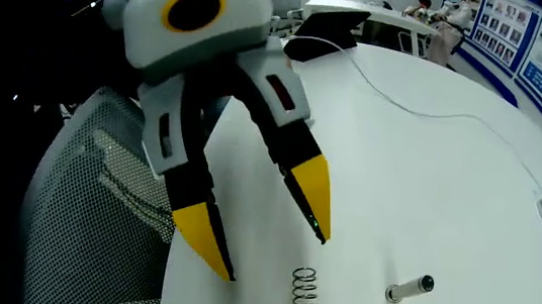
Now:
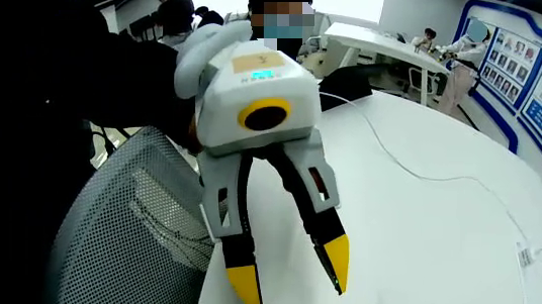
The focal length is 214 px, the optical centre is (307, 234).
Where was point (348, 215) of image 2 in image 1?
[337, 152]
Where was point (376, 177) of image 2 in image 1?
[368, 114]
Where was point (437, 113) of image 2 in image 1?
[428, 62]
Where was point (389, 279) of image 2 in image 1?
[397, 222]
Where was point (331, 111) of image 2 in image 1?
[311, 61]
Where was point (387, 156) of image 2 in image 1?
[378, 95]
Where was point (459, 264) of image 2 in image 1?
[477, 206]
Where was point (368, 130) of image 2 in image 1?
[354, 74]
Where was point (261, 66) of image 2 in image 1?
moved
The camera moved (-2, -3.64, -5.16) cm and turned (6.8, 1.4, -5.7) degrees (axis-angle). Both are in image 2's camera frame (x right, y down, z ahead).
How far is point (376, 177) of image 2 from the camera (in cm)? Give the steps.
Match in image 1: (368, 114)
Lens distortion: too large to triangulate
Estimated depth ≈ 33.8 cm
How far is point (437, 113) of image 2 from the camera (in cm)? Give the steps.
Match in image 1: (428, 62)
Lens distortion: too large to triangulate
Estimated depth ≈ 52.2 cm
